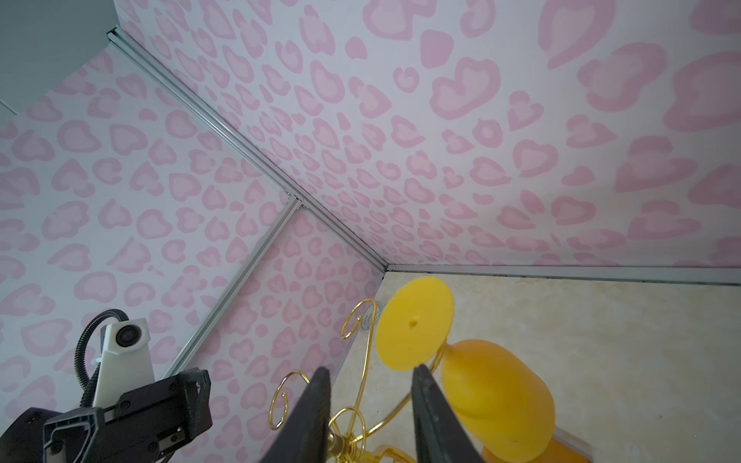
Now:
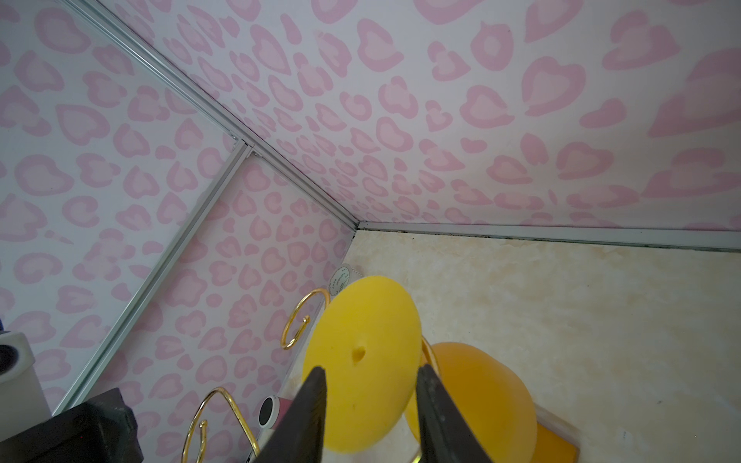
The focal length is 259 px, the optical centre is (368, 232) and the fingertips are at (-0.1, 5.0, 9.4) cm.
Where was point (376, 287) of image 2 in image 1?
[425, 283]
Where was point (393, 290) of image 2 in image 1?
[437, 285]
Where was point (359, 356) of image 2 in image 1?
[413, 324]
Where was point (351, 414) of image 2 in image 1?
[407, 352]
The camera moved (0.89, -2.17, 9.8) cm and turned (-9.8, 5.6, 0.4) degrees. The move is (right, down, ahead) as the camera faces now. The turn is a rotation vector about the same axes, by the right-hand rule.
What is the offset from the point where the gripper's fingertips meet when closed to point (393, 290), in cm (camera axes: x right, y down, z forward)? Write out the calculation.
Match in image 1: (437, 285)
Lens distortion: small
With the camera's turn undone = (437, 285) rotated by (9.8, -5.6, -0.4) degrees = (410, 239)
Shift in y = 239 − 290 = -51 px
Pixels from centre = 239 − 232 = 7 px
Depth = (focal length × move down − pixels from centre × move ahead) ÷ shift = (259 × (-2.17) − 7 × 9.8) ÷ (-51) = (-562.03 − 68.6) ÷ (-51) = -630.63 ÷ (-51) = 12.4 cm
Right of the camera ≈ 1.2 cm
Down from the camera ≈ 2.6 cm
From the fingertips = (right, down, depth) − fingertips = (1.2, 2.6, 12.4) − (-0.1, 5.0, 9.4) = (1.3, -2.4, 3.0) cm
Between the fingers? no
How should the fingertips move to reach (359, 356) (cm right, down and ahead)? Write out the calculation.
Match in image 1: (413, 324)
Lens distortion: small
With the camera's turn undone = (413, 324) rotated by (9.8, -5.6, -0.4) degrees = (386, 276)
Shift in y = 276 − 356 = -80 px
Pixels from centre = 276 − 232 = 44 px
Depth = (focal length × move down − pixels from centre × move ahead) ÷ shift = (259 × (-2.17) − 44 × 9.8) ÷ (-80) = (-562.03 − 431.2) ÷ (-80) = -993.23 ÷ (-80) = 12.4 cm
Right of the camera ≈ -0.4 cm
Down from the camera ≈ 5.5 cm
From the fingertips = (right, down, depth) − fingertips = (-0.4, 5.5, 12.4) − (-0.1, 5.0, 9.4) = (-0.3, 0.5, 3.0) cm
Between the fingers? no
